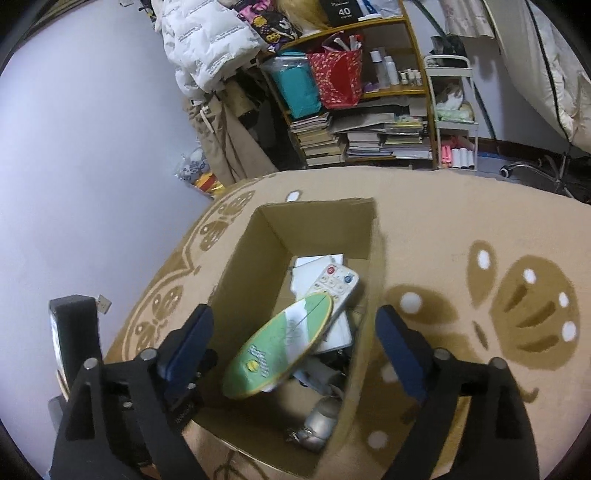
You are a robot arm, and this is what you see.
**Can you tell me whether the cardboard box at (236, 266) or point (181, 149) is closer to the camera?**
The cardboard box at (236, 266).

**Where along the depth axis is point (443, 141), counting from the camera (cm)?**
80.7 cm.

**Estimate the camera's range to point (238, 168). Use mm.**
1128 mm.

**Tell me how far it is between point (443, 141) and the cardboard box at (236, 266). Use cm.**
106.6 cm.

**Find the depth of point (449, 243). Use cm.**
25.1 cm.

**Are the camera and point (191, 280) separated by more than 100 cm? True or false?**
False.

